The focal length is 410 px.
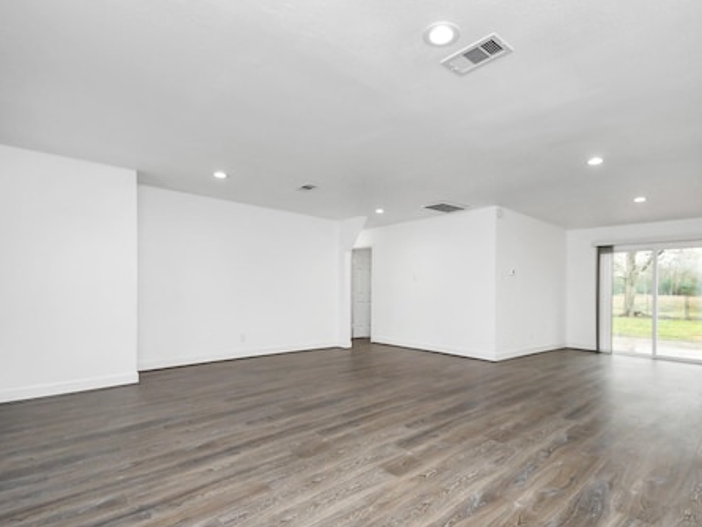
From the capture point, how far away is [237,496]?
2219 mm

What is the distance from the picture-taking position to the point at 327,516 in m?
1.98

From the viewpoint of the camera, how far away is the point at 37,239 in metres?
4.39

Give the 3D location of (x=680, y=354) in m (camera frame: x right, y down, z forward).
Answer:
(5.61, 1.54, 6.31)

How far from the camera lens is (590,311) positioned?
7.42 meters

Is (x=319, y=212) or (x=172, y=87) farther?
(x=319, y=212)

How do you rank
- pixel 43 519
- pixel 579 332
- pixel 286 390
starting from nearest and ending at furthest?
pixel 43 519, pixel 286 390, pixel 579 332

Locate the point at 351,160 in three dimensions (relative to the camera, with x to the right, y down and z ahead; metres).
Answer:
(0.03, -1.05, 4.28)

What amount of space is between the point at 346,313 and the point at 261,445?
490 cm

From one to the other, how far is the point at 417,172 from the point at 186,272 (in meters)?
3.63

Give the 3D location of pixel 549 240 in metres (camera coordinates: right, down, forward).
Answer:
(3.83, -0.42, 7.48)

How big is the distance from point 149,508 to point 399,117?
2.98 m

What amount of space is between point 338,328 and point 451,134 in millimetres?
5018

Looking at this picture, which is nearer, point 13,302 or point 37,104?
point 37,104

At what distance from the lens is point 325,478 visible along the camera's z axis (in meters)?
2.38

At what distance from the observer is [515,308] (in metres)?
6.62

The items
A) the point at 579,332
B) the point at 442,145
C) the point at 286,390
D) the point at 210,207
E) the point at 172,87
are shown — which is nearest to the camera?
the point at 172,87

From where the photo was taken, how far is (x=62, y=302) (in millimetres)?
4482

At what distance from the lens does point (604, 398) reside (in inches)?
156

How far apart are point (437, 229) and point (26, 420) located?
5.97m

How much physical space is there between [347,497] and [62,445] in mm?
2208

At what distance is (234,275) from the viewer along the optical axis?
21.5 feet

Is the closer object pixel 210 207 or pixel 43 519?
pixel 43 519
